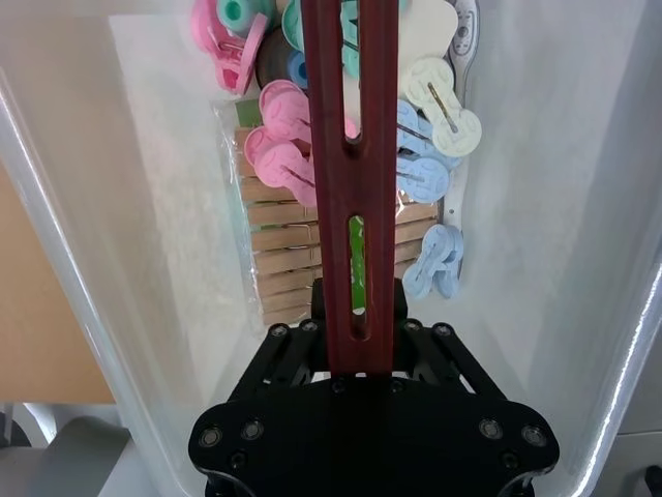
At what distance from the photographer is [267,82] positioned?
223 mm

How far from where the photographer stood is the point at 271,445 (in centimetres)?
10.7

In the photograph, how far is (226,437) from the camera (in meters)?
0.109

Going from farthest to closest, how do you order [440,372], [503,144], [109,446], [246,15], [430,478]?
[109,446] > [503,144] > [246,15] > [440,372] > [430,478]

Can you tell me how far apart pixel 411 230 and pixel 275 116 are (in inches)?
4.58

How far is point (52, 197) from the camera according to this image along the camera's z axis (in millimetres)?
122

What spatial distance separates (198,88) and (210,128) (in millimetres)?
23

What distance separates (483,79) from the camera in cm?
22.8

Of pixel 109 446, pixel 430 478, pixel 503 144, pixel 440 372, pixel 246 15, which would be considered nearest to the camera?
pixel 430 478

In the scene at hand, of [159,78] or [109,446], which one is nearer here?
[159,78]

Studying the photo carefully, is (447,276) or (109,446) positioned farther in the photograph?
(109,446)

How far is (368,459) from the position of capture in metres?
0.103

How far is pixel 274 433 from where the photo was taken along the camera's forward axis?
0.362 feet

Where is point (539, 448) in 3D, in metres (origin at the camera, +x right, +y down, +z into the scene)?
(0.055, 0.052, 0.105)

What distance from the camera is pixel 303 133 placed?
0.210 metres

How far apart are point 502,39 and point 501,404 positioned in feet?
0.631

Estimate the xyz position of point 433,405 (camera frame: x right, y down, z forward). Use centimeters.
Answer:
(3.0, 4.5, 11.7)

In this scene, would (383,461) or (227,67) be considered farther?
(227,67)

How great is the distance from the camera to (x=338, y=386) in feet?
0.410

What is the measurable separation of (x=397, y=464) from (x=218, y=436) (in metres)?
0.048

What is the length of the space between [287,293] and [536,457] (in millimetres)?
184

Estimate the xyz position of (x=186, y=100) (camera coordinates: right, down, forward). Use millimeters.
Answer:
(-82, -86, 234)

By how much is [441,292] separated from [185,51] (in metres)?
0.218
